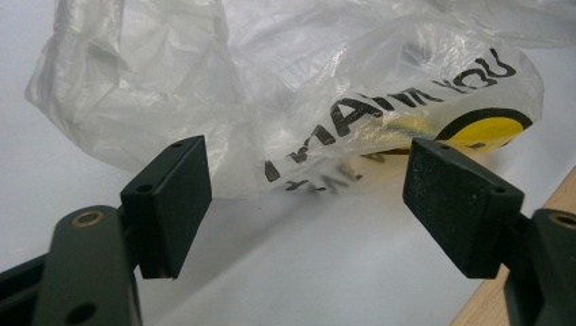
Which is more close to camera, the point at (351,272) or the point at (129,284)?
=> point at (129,284)
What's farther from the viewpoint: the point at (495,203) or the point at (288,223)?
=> point at (288,223)
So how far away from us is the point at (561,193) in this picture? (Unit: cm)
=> 20.2
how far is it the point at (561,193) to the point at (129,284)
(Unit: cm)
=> 26.3
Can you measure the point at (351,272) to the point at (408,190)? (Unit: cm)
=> 6.6
